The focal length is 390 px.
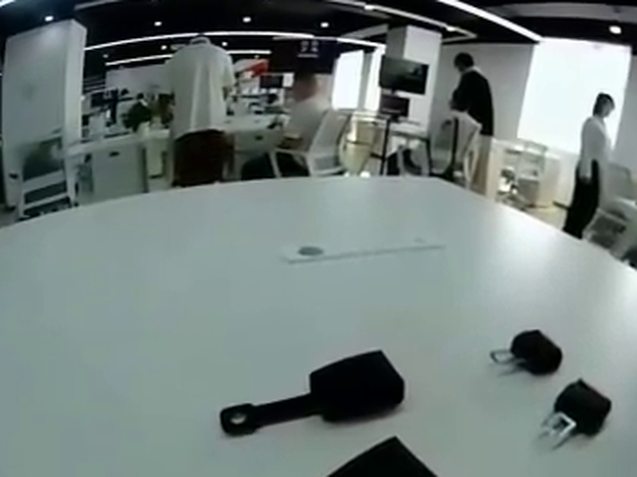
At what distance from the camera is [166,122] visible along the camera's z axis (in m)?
2.930

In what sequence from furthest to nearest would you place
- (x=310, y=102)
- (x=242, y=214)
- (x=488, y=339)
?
(x=310, y=102)
(x=242, y=214)
(x=488, y=339)

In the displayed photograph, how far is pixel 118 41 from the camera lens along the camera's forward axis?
16.849 feet

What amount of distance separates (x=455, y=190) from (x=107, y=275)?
100.6 cm

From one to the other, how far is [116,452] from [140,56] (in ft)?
22.584

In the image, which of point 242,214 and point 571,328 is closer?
point 571,328

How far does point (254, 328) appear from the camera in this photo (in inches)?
17.10

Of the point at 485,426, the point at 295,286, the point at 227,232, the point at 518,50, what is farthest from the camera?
the point at 518,50

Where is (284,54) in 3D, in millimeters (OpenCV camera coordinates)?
(-334, -1545, 3015)

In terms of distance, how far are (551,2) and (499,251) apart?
181.97 inches

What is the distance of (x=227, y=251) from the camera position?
0.646 metres

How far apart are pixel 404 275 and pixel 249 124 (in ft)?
8.920

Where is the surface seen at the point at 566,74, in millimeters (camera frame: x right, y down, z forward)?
(3100, -2381, 4140)

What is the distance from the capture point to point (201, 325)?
17.29 inches

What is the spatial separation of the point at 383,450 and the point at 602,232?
103.05 inches

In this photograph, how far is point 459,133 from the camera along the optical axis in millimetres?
2874

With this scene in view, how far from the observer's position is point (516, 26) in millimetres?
4269

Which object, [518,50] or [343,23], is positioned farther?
[343,23]

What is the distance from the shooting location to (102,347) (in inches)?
15.48

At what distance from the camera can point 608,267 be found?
68.3 cm

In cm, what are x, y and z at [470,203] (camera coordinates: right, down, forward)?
(42.2, -10.9, 104.4)

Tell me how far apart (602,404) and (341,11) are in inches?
250.46
